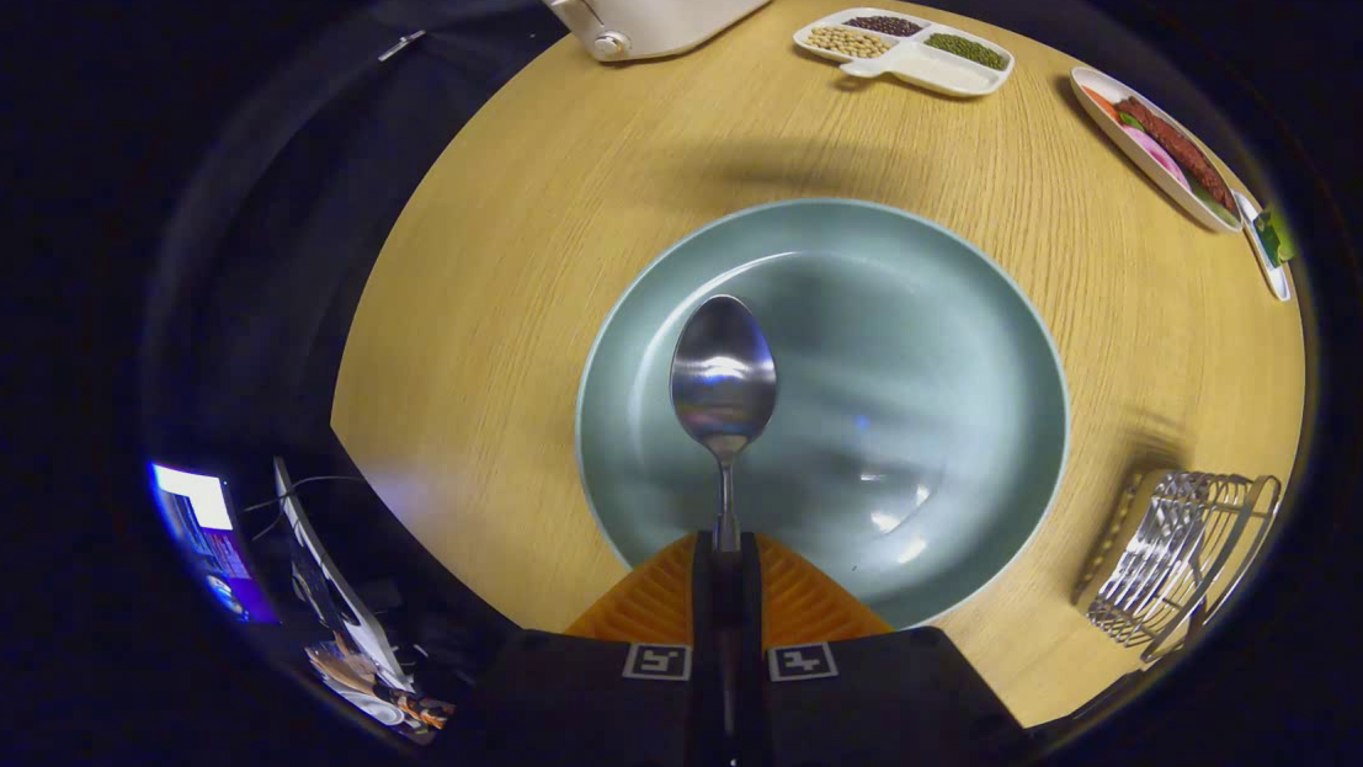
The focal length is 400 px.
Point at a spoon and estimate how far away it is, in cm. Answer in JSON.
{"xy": [725, 369], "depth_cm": 14.5}
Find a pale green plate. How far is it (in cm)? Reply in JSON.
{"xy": [900, 468], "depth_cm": 15.2}
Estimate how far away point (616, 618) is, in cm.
8.2
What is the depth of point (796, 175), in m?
0.188
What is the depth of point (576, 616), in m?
0.183
